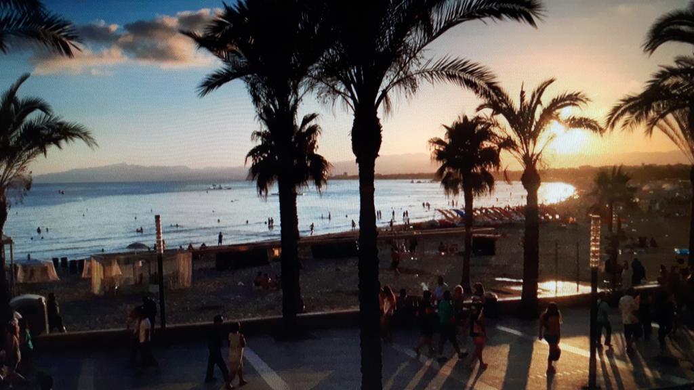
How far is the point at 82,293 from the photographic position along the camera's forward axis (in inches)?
1080

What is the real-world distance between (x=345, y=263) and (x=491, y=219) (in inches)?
1253

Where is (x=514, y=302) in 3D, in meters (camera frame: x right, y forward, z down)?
(4.54, 15.42, 2.92)

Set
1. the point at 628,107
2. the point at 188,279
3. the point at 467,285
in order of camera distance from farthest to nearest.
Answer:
the point at 188,279
the point at 467,285
the point at 628,107

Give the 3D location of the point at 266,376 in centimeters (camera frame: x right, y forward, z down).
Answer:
(-151, 1063, 340)

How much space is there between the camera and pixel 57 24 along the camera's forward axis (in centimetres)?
930

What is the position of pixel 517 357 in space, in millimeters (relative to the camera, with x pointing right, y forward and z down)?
(3481, 11586, 3315)

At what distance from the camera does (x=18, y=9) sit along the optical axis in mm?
8758

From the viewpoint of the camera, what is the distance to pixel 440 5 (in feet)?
24.9

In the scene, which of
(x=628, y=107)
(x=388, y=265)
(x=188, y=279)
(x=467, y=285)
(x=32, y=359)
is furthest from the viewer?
(x=388, y=265)

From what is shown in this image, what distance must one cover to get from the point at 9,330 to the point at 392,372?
6810mm

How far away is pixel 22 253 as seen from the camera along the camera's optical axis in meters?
56.4

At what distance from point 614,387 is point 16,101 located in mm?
14012

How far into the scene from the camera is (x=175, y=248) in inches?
2174

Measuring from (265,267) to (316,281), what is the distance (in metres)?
5.92

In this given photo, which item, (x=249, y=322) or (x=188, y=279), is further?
(x=188, y=279)

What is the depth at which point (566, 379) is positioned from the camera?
1016 centimetres

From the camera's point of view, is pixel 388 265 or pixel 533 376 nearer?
pixel 533 376

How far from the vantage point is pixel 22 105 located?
13453 millimetres

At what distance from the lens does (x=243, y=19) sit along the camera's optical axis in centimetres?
1251

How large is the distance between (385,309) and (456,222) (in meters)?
42.7

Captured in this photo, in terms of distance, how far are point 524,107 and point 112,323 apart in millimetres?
15762

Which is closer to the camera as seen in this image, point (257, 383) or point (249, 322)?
point (257, 383)
